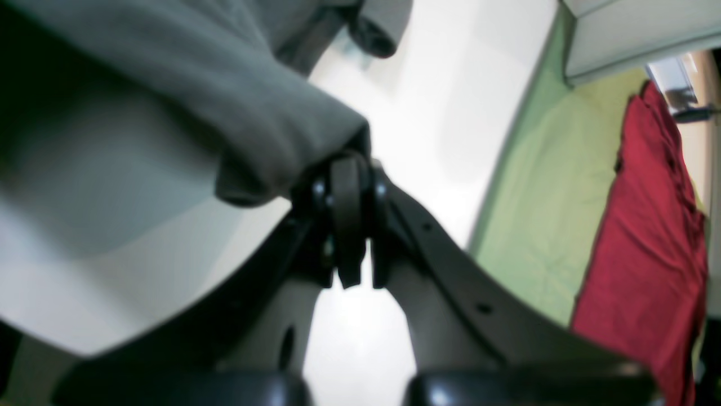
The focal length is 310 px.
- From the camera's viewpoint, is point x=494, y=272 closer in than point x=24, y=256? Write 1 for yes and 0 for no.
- 0
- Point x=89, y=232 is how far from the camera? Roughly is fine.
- 0.16 meters
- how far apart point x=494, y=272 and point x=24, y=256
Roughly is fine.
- 0.35 meters
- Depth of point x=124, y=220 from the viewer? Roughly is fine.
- 0.16 meters
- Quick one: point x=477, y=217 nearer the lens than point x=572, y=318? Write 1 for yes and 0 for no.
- 1
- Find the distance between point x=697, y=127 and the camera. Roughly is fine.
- 0.79 meters
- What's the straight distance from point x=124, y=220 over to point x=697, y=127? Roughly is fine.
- 1.21 meters
